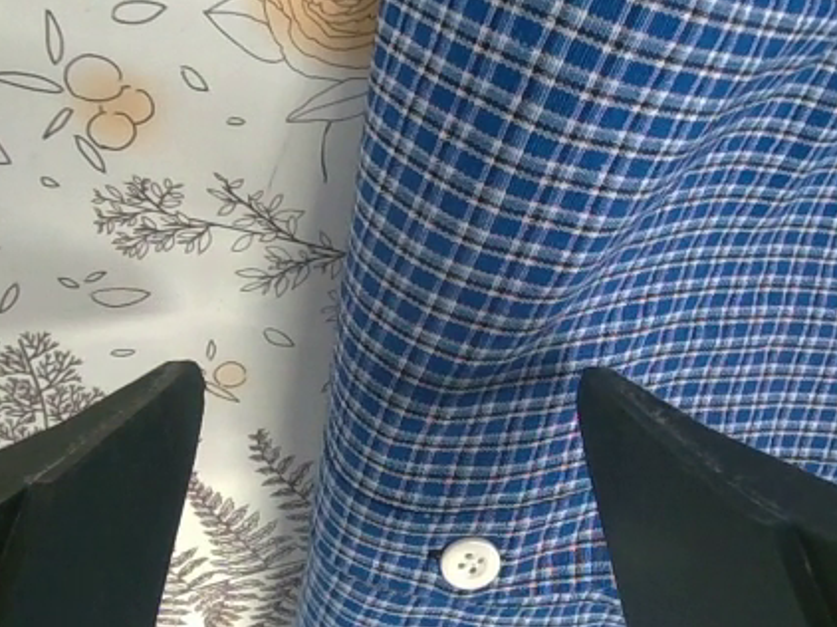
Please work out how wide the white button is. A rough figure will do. Roughly 13 millimeters.
